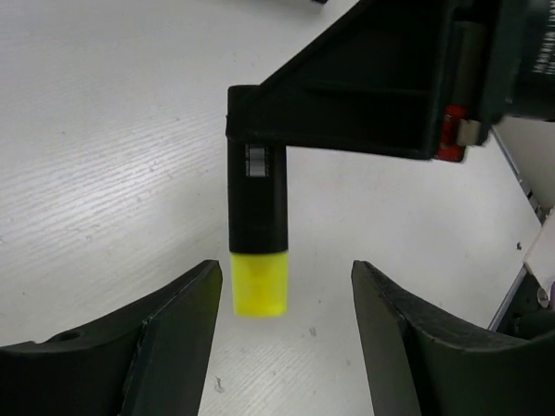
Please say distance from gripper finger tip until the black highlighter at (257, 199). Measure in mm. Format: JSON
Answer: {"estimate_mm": 33}
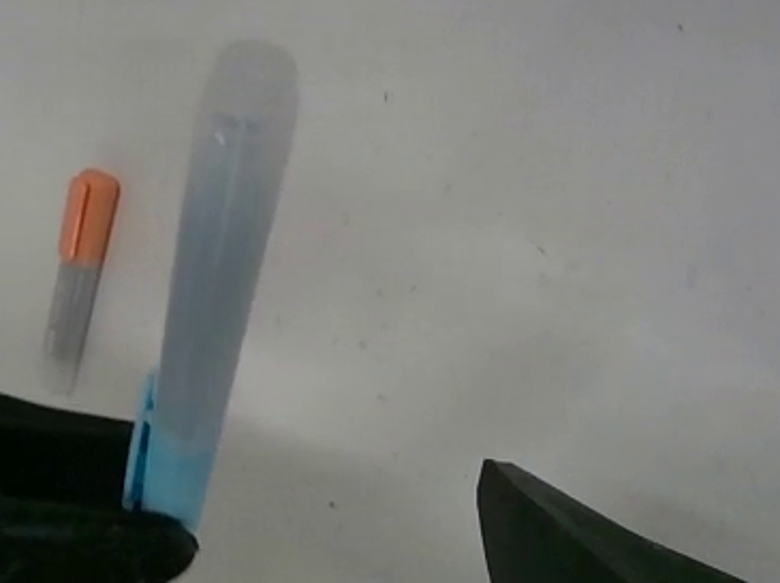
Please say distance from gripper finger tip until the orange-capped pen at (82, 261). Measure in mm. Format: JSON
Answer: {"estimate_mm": 286}
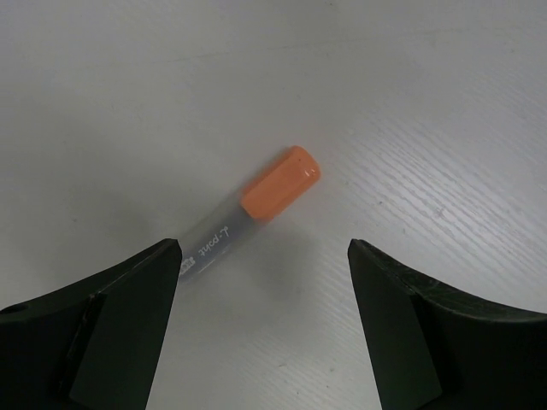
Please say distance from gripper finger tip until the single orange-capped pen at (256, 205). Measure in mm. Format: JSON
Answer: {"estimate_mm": 34}
